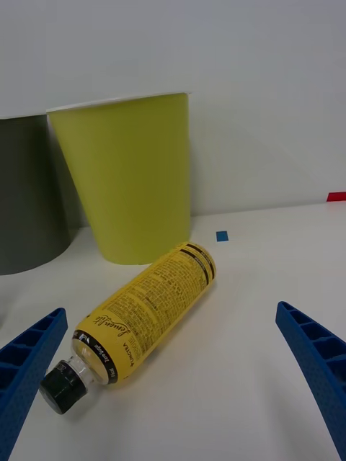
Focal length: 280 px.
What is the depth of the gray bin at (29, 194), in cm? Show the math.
Real size ≈ 23.5 cm
Edges: (35, 116), (35, 266)
Apparent size = 266 - 116 = 150 px
Depth = focal length * real size / apparent size = 280 * 23.5 / 150 = 43.9 cm
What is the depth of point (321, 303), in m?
0.31
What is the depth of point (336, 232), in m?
0.44
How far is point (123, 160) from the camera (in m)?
0.35
